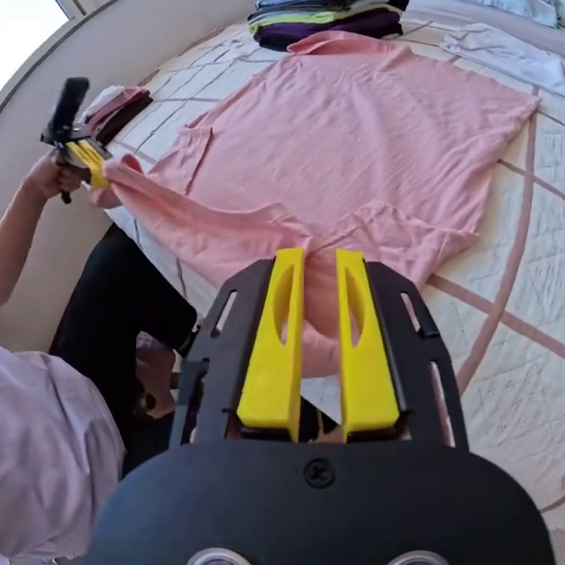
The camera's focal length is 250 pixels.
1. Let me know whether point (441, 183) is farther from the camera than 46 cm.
No.
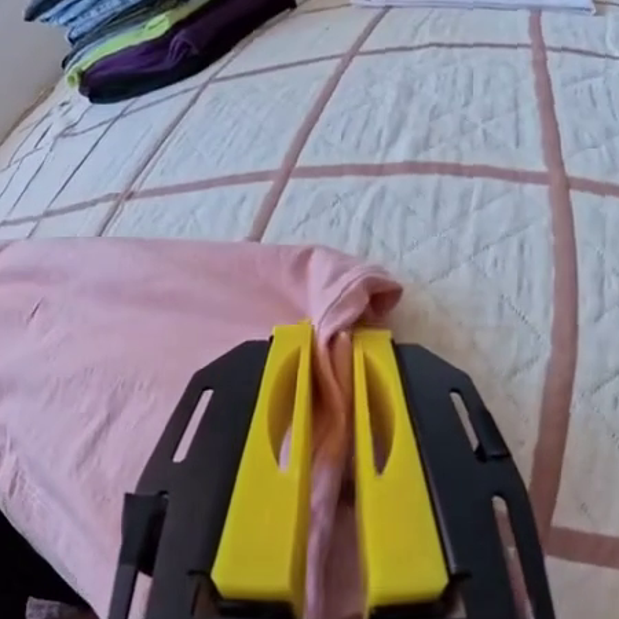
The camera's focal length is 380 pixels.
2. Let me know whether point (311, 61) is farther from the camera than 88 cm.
No.
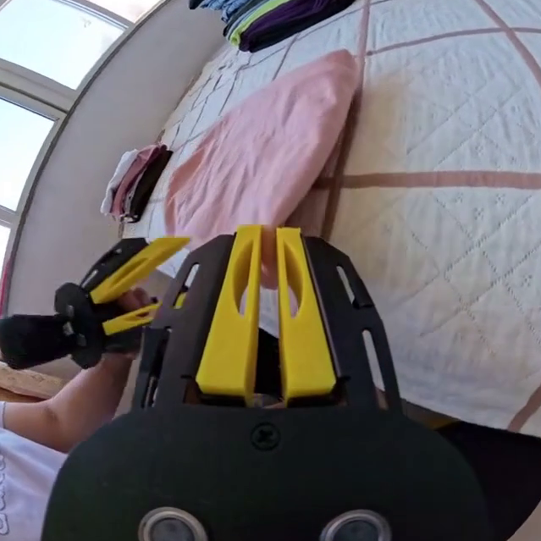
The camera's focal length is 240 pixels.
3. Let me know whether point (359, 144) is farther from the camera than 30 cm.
No.
